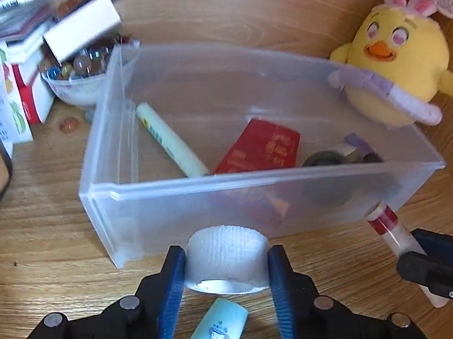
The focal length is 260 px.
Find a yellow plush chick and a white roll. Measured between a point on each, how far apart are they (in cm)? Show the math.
Yellow plush chick: pixel (397, 43), depth ≈ 23.7 cm
White roll: pixel (226, 257), depth ≈ 10.8 cm
Gap across the image ≈ 29.4 cm
Depth gap = 23.7 − 10.8 = 12.9 cm
Distance = √(gap across the image² + depth gap²) = √(29.4² + 12.9²) = 32.1 cm
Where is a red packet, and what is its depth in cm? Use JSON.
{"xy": [266, 145], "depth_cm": 23.4}
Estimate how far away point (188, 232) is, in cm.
14.7
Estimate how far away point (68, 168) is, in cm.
19.8
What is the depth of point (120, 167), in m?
0.180
